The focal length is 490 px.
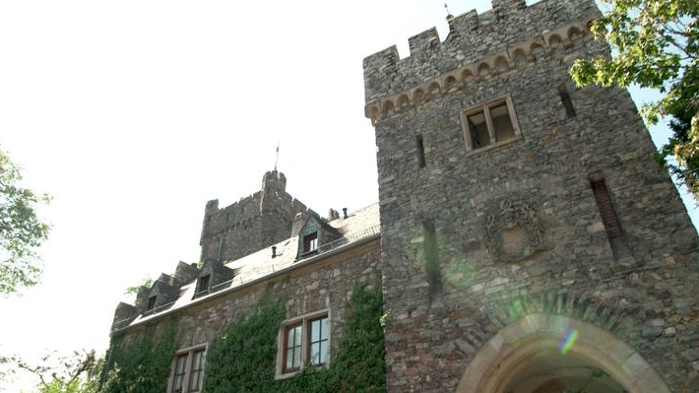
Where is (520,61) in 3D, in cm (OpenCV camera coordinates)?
(367, -290, 1065)

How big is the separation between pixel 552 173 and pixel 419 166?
2763 millimetres

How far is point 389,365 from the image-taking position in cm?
879

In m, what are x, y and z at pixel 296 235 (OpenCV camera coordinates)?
(-2.01, 1.50, 18.80)

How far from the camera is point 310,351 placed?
11769 millimetres

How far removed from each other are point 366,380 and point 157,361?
8.55m

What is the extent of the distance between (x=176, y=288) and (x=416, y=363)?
14.3 m

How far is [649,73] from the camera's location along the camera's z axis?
7585mm

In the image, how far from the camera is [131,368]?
1617 centimetres

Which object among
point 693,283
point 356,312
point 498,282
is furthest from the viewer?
point 356,312

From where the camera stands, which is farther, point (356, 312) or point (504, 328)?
point (356, 312)

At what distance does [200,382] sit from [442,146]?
9410mm

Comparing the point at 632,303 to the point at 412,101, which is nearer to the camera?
the point at 632,303

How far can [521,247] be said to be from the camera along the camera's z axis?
28.1ft

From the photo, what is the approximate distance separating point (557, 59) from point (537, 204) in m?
3.41

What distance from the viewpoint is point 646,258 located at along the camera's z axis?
24.6 ft

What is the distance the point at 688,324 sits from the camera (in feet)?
22.4

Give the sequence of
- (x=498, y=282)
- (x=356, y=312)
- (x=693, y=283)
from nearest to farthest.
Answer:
(x=693, y=283), (x=498, y=282), (x=356, y=312)

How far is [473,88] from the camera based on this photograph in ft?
36.0

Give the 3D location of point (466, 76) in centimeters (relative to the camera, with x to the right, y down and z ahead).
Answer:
(262, -270, 1112)

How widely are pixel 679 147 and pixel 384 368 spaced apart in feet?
20.8

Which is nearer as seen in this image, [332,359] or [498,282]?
[498,282]

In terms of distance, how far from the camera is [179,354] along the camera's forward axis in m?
15.1
